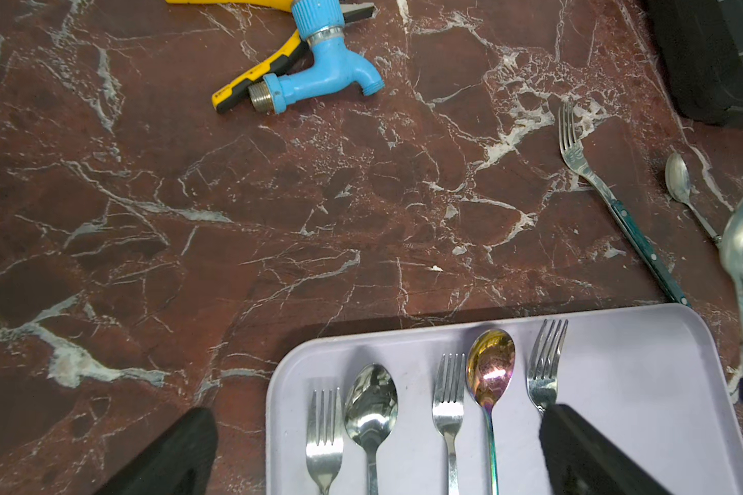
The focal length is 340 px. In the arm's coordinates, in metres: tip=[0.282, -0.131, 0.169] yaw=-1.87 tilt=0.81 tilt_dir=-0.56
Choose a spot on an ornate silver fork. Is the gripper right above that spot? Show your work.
Ornate silver fork: at (448, 387)
Where the gripper would land: (320, 371)
Gap right in the image ~ 0.094 m
Gap up in the image ~ -0.012 m
Image right, in the arm's axes = (cos(yaw), sin(yaw)) = (cos(-1.87), sin(-1.87)) = (-0.295, -0.956)
Image up, in the arm's axes = (-sin(yaw), cos(yaw)) = (0.956, -0.295)
Move = gap right * image right + gap up * image up = 0.094 * (-0.295, -0.956) + (-0.012) * (0.956, -0.295) = (-0.039, -0.086) m
New position = tip + move = (0.282, -0.131) + (-0.039, -0.086) = (0.243, -0.217) m
Length of the move = sqrt((-0.039)**2 + (-0.086)**2) = 0.094 m
Lined up (within 0.02 m)? 0.094 >= 0.02, so no
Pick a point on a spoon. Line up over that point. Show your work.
Spoon: at (370, 408)
Where the gripper would land: (320, 371)
Gap right in the image ~ 0.031 m
Gap up in the image ~ -0.020 m
Image right, in the arm's axes = (cos(yaw), sin(yaw)) = (cos(-1.87), sin(-1.87)) = (-0.295, -0.956)
Image up, in the arm's axes = (-sin(yaw), cos(yaw)) = (0.956, -0.295)
Move = gap right * image right + gap up * image up = 0.031 * (-0.295, -0.956) + (-0.020) * (0.956, -0.295) = (-0.028, -0.024) m
New position = tip + move = (0.282, -0.131) + (-0.028, -0.024) = (0.254, -0.155) m
Length of the move = sqrt((-0.028)**2 + (-0.024)**2) = 0.037 m
Lined up before the move (within 0.02 m)? 0.037 >= 0.02, so no
